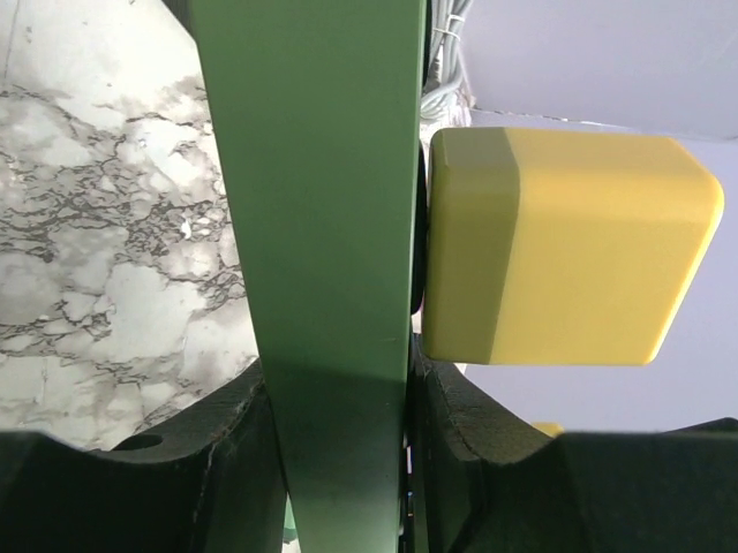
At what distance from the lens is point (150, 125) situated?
198 millimetres

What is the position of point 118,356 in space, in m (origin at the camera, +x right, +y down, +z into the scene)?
(-0.104, 0.033, 0.208)

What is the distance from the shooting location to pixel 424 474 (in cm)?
9.3

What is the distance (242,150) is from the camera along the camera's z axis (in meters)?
0.062

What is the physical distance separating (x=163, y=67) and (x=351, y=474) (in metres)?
0.172

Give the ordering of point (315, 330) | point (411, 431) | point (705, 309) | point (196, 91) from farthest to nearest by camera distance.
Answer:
point (705, 309), point (196, 91), point (411, 431), point (315, 330)

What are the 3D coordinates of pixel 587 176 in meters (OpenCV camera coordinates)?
(0.032, -0.015, 0.072)

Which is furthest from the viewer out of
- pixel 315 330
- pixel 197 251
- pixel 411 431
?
pixel 197 251

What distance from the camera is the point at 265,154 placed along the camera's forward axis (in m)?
0.062

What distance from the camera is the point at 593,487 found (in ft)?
0.107

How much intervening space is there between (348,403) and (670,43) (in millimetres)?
635

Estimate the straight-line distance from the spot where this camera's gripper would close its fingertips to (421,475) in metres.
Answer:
0.056

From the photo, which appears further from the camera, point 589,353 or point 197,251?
point 197,251

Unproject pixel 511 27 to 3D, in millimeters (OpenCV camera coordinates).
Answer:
(172, -301, 598)

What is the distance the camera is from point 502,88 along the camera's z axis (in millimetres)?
776

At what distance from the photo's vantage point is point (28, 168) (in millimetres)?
156

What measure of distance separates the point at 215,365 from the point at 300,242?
0.740ft

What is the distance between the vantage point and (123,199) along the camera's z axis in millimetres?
194

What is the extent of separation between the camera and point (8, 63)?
14.5 centimetres

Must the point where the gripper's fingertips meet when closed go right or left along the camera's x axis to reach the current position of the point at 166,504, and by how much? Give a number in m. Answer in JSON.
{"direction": "left", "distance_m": 0.016}

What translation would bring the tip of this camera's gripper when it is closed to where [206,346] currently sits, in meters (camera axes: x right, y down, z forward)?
(-0.081, 0.016, 0.116)

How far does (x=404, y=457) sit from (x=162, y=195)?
0.158 metres

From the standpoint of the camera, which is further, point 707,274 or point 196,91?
point 707,274

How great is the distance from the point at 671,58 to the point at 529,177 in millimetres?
647

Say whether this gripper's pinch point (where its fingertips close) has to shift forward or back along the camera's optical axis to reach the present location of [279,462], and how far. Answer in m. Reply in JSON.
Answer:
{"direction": "back", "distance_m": 0.042}

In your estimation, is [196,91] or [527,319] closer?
[527,319]

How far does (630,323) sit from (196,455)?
2.75 inches
